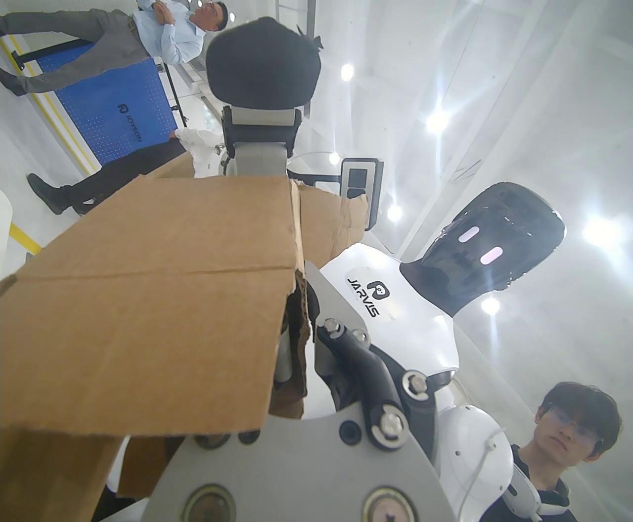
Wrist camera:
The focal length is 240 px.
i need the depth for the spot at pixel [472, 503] 0.27 m.
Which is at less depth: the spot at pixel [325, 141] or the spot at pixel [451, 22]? The spot at pixel [451, 22].
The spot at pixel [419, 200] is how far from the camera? 4.31 m.
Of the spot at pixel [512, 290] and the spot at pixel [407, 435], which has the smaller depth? The spot at pixel [407, 435].
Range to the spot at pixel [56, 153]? 1.93 m.
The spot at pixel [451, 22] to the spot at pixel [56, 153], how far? 4.95 m.
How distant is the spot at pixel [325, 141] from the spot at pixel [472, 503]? 5.85 m.
